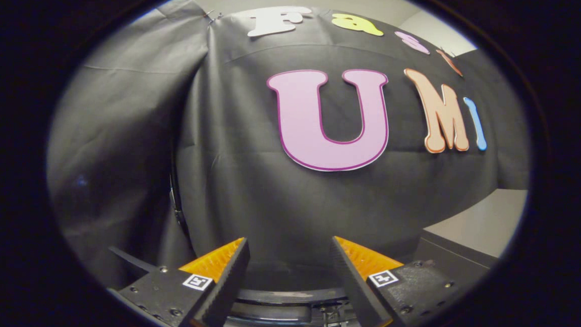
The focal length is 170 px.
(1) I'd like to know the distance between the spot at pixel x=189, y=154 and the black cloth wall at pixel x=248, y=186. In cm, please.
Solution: 17.0 cm
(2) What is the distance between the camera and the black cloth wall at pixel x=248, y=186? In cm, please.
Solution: 33.9 cm
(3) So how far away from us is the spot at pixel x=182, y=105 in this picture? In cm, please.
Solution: 34.3 cm
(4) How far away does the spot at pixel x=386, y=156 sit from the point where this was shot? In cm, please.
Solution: 32.6 cm
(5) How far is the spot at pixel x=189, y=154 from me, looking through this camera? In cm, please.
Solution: 33.6 cm
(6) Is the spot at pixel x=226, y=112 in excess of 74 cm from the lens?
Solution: No
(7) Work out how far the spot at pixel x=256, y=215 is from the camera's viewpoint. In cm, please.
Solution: 33.2 cm
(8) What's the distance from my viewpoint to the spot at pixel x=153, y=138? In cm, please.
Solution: 27.4 cm
